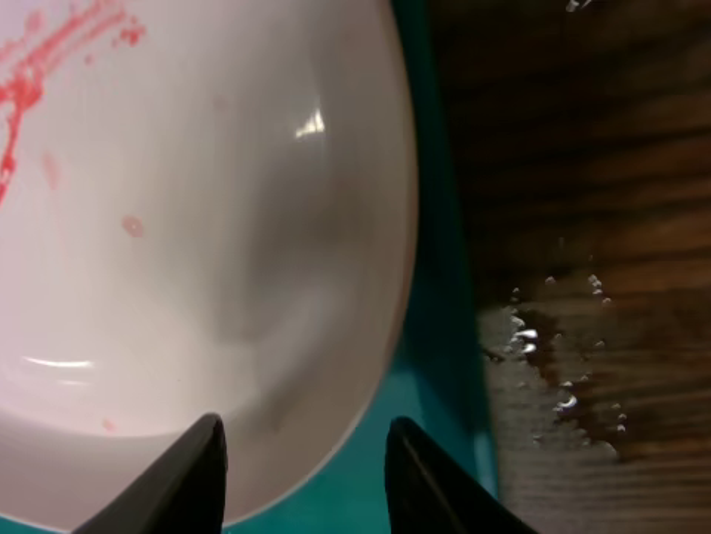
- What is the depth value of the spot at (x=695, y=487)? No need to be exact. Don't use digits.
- Four inches.
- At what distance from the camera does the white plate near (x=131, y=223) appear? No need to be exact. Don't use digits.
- Four inches.
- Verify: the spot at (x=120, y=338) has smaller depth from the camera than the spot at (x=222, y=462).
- Nope.
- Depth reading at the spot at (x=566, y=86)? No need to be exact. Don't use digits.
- Three inches.
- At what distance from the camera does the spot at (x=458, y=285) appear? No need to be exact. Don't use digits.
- Four inches.
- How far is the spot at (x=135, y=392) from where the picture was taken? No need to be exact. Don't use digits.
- Five inches.
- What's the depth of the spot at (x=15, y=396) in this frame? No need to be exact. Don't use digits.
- Five inches.
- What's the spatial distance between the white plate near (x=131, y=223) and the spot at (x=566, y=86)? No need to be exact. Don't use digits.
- Four inches.
